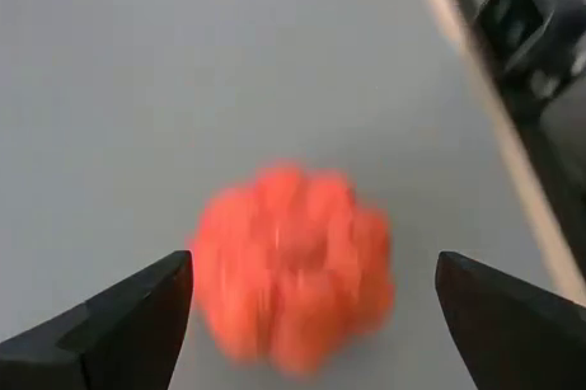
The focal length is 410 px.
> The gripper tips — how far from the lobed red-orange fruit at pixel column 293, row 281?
The lobed red-orange fruit at pixel column 293, row 281 is 2.7 centimetres away.
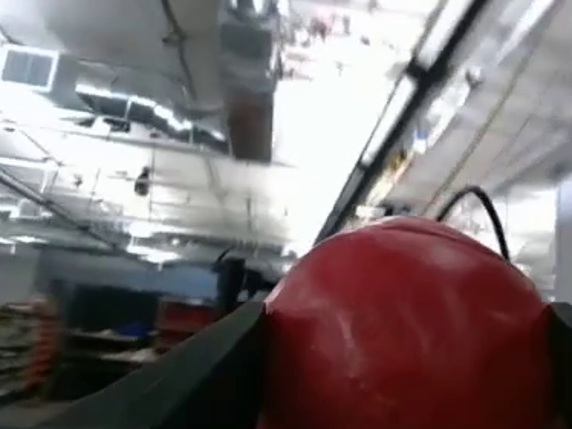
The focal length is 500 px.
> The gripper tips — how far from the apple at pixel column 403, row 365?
The apple at pixel column 403, row 365 is 1.9 centimetres away.
